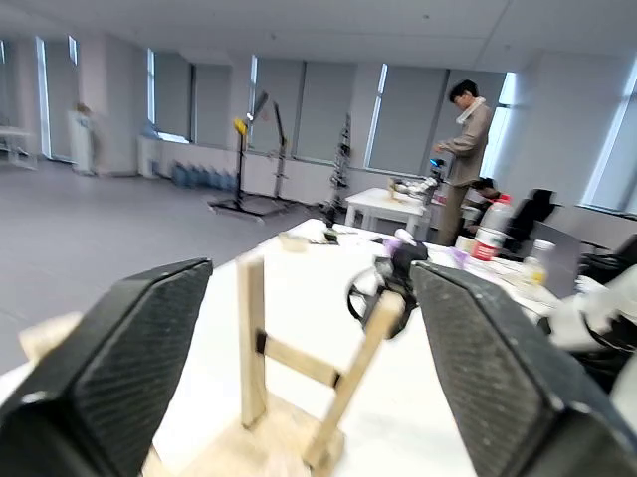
Work out how far the surface at (546, 435) is from the camera's viewpoint. No need to be exact. Answer in a sentence. Answer: That's 5cm.
Estimate the distance from the camera to the surface at (387, 326). No need to be exact. Answer in a sentence. Answer: The surface at (387, 326) sits about 27cm away.
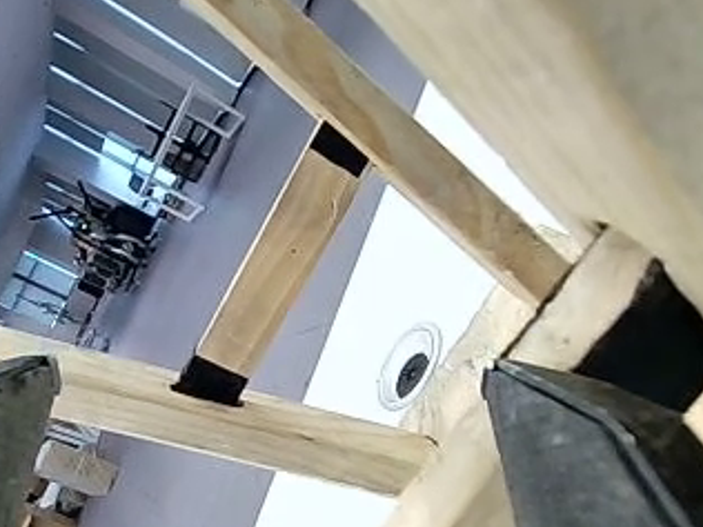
Work out how far the surface at (639, 274) is from the camera's viewpoint. No need to be exact. Answer in a sentence. Answer: That's 9cm.
Estimate the distance from the camera to the surface at (619, 323). No need to be exact. Answer in a sentence. Answer: The surface at (619, 323) sits about 9cm away.
